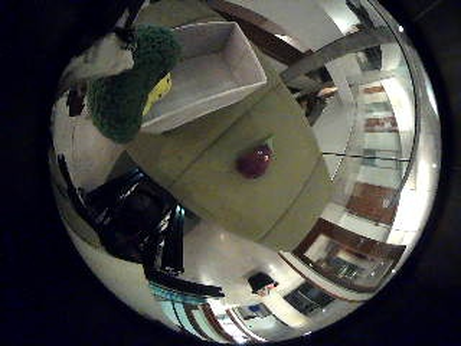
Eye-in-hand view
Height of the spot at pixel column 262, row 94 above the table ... 0.0 inches
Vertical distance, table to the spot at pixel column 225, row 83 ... 0.8 inches
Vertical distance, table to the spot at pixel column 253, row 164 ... 3.5 inches
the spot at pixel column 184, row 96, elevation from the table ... 0.7 inches
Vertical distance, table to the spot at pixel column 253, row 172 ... 3.5 inches
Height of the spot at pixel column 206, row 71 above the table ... 0.8 inches
